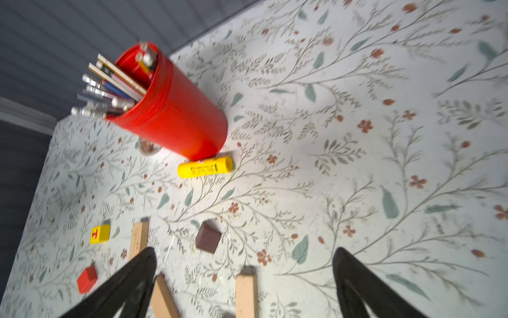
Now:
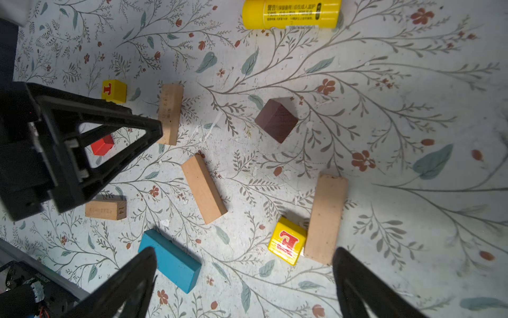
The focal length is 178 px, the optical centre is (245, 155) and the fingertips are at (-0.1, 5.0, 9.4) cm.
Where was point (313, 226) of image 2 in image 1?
out of view
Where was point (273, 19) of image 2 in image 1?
[195, 173]
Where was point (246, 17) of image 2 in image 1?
[180, 173]
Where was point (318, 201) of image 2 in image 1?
[238, 300]
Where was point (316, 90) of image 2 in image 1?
[228, 210]
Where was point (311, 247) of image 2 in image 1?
out of view
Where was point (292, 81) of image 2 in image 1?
[214, 207]
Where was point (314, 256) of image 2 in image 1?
out of view
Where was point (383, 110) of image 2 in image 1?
[266, 218]
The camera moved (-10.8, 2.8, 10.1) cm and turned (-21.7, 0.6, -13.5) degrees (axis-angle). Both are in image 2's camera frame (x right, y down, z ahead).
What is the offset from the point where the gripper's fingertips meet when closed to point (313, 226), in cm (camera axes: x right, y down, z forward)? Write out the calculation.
Match in image 1: out of view, so can't triangulate
Estimated depth ≈ 16.6 cm
Right of the camera ≈ 6.4 cm
Down from the camera ≈ 6.2 cm
Offset = (right, down, depth) - fingertips = (6.4, 6.2, 16.6) - (-0.1, 5.0, 9.4) = (6.5, 1.2, 7.2) cm
Between the fingers? no
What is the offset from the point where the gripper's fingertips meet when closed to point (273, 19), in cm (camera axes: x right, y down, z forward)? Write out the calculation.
Match in image 1: (195, 173)
Lens distortion: small
Corrected for the turn = (195, 173) rotated by (21.7, -0.6, 13.5) degrees = (196, 91)
Disparity in x = 196 - 273 = -77 px
Pixels from centre = 196 - 245 = -49 px
Depth = (focal length * move right - pixels from centre * move ahead) / disparity = (178 * (-10.8) - (-49) * 10.1) / (-77) = (-1922.4 - (-494.9)) / (-77) = -1427.5 / (-77) = 18.5 cm
Right of the camera ≈ 3.0 cm
Down from the camera ≈ -13.3 cm
Offset = (right, down, depth) - fingertips = (3.0, -13.3, 18.5) - (-0.1, 5.0, 9.4) = (3.1, -18.3, 9.1) cm
Between the fingers? no
